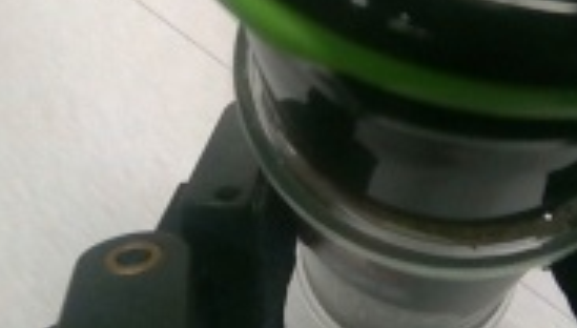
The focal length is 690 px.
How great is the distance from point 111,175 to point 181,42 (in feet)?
0.15

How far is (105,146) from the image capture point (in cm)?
19.7

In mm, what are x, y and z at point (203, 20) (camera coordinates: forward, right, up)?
(212, -26, 45)

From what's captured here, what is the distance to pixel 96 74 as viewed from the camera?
20.9cm

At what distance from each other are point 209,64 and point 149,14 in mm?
29

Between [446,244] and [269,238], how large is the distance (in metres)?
0.02

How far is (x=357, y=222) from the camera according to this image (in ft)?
0.22

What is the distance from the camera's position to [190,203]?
76 millimetres

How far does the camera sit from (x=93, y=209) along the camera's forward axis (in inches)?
7.44

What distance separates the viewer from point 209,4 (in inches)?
8.47

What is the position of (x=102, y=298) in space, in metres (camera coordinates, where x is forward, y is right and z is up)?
(0.066, -0.017, -0.012)

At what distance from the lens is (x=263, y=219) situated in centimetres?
7.7

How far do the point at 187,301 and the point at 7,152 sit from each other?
0.15 metres

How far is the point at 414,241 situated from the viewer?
0.07 m

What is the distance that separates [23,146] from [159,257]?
0.472 feet

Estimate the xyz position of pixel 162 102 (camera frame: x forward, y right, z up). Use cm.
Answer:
(20.1, -3.6, 1.8)

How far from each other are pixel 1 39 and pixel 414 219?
0.19 meters

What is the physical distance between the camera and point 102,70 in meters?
0.21
